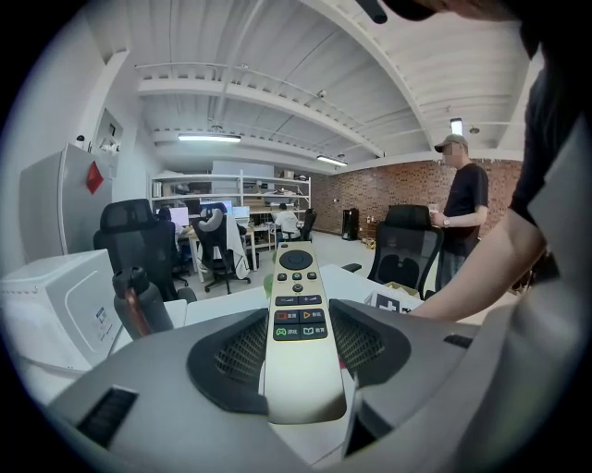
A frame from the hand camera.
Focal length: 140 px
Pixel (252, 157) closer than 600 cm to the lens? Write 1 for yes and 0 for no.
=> 1
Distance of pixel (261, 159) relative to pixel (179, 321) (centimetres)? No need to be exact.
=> approx 397 cm
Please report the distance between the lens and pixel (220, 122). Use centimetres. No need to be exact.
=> Looks like 209 cm.
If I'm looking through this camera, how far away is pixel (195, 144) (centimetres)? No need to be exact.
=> The camera is 249 cm from pixel (195, 144).
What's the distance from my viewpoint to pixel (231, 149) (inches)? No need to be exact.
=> The camera is 118 in from pixel (231, 149).
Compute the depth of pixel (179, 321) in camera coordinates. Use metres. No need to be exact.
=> Close to 0.33 m.
